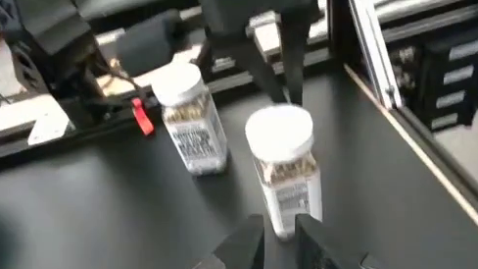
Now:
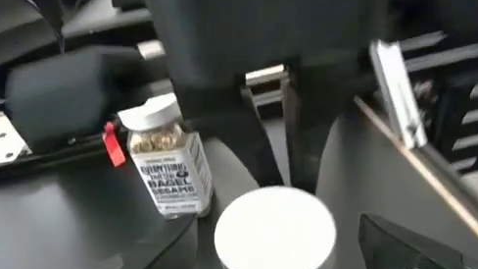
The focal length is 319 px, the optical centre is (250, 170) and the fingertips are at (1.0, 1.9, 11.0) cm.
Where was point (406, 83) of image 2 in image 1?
[385, 53]
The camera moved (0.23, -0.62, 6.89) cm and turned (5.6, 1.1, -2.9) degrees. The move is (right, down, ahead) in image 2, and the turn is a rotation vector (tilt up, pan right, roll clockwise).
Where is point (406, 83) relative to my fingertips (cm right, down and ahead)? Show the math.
Same point in image 1: (385, 53)
Lens distortion: small
With the camera's turn undone = (385, 53) rotated by (-5.6, -1.1, 2.9) degrees = (379, 94)
Disparity in x = 379 - 406 = -27 px
Pixels from centre = 379 - 250 = 129 px
Depth = (focal length * move right - pixels from centre * move ahead) / disparity = (319 * 0.23 - 129 * 6.89) / (-27) = (73.37 - 888.81) / (-27) = -815.44 / (-27) = 30.2 cm
Right of the camera = (x - centre x) * depth / focal length = (406 - 250) * 30.2 / 319 = 14.8 cm
Down from the camera = (y - centre y) * depth / focal length = (83 - 170) * 30.2 / 319 = -8.2 cm
Offset = (right, down, depth) - fingertips = (14.8, -8.2, 30.2) - (1.0, 1.9, 11.0) = (13.8, -10.1, 19.2) cm
Would the fingertips close on that exact spot? no
